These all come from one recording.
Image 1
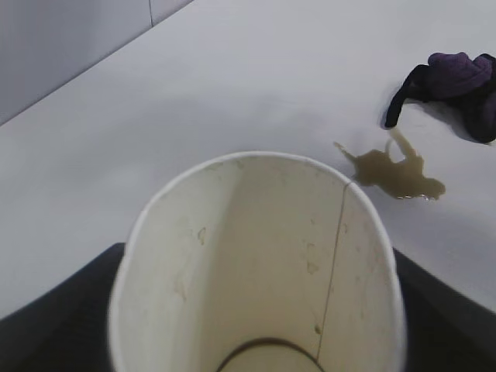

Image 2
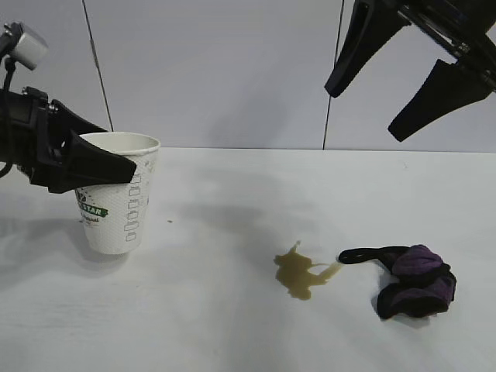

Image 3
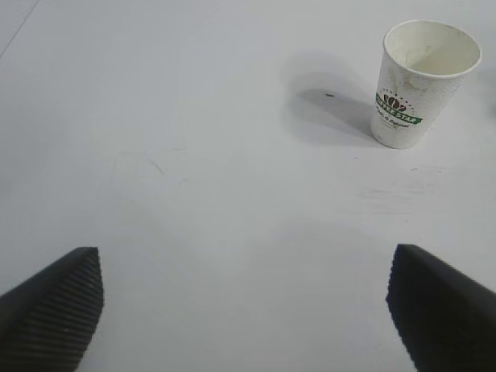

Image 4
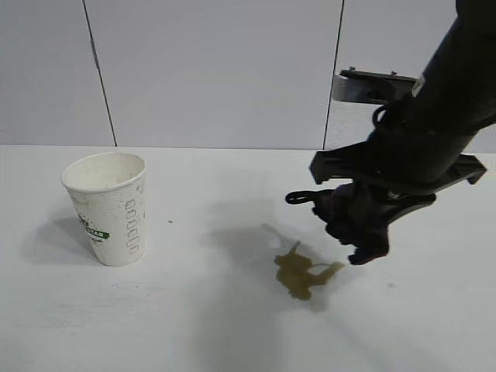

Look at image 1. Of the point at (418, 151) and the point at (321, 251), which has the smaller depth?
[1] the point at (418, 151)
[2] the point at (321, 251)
2
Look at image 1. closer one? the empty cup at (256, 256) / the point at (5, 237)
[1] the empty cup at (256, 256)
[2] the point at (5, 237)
1
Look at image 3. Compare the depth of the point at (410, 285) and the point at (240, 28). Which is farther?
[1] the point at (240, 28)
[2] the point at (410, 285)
1
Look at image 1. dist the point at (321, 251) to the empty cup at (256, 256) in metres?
0.027 m
